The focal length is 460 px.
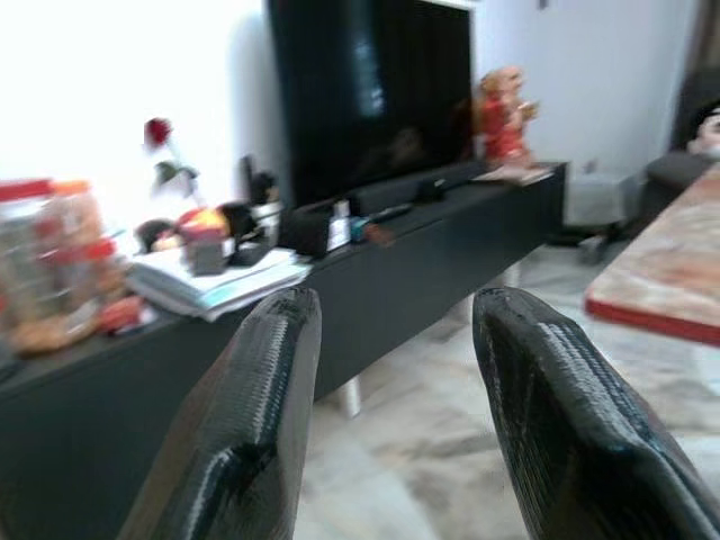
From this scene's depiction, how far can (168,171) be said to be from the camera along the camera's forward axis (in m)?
1.117

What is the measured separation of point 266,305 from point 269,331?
0.012 meters

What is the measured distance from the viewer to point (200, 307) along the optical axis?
2.594 feet

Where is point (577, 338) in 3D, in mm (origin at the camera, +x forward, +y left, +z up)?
(71, -33, -11)

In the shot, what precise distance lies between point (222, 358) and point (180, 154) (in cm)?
120.6

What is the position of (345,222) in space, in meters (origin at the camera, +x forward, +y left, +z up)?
(1.100, 0.043, 0.110)

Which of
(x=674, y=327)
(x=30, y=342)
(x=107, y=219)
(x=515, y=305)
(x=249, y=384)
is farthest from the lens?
(x=107, y=219)

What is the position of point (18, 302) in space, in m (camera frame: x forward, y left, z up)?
(0.725, 0.553, -0.055)

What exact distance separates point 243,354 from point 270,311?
0.54 inches

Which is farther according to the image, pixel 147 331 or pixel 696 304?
pixel 147 331

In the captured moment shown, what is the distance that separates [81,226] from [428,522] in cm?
92.7

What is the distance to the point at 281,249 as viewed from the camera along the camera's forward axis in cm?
105.9

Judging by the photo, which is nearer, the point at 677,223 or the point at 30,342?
the point at 677,223

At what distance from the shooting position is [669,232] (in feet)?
1.660

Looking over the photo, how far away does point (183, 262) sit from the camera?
2.944ft

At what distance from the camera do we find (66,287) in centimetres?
75.5

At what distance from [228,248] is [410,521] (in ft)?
2.314

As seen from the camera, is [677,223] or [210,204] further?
[210,204]

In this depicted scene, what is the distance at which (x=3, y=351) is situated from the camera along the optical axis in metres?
0.681

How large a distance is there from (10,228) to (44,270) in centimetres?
7.8

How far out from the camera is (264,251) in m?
0.929

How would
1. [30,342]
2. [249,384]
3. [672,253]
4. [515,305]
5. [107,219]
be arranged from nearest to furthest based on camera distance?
[249,384] → [515,305] → [672,253] → [30,342] → [107,219]

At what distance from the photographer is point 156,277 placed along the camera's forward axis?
86.8 cm
